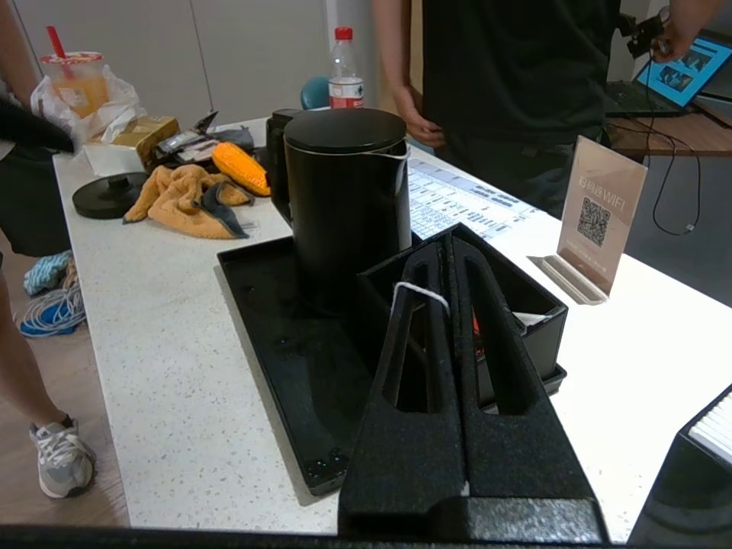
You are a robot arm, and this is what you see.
Question: So how far away from us is the spot at (x=457, y=193) in this picture?
Answer: 0.771 m.

Question: Compute the depth of the spot at (x=289, y=253) in camera coordinates.
Answer: 0.660 m.

Question: Say the depth of the spot at (x=555, y=280).
Answer: 0.565 m.

Question: Between the spot at (x=555, y=280) and the spot at (x=263, y=496), what's the distance?
Answer: 0.392 m.

Question: From the viewpoint of this shot, is the spot at (x=388, y=126) under 0.93 m away?
Answer: Yes.

Question: Which one is closer up, the spot at (x=3, y=298) or the spot at (x=591, y=286)?
Answer: The spot at (x=591, y=286).

Question: how far the spot at (x=3, y=298) from the spot at (x=457, y=193)
Answer: 1.072 m.

Question: Work out how far the spot at (x=263, y=496) is from the camera's viewpoint.
Answer: 0.368 m.

